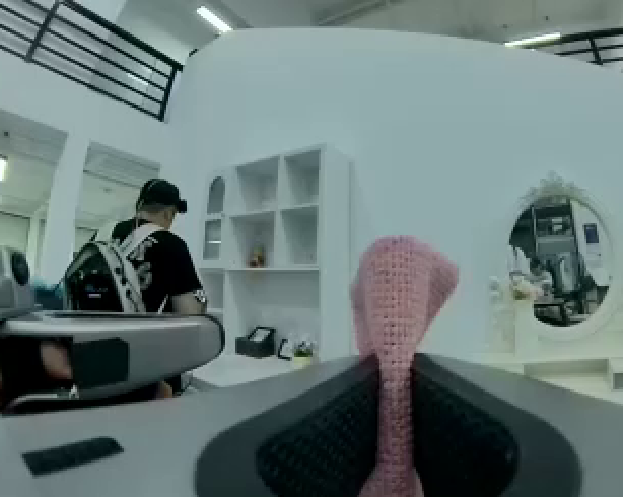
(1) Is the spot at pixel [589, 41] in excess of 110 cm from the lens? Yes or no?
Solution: yes
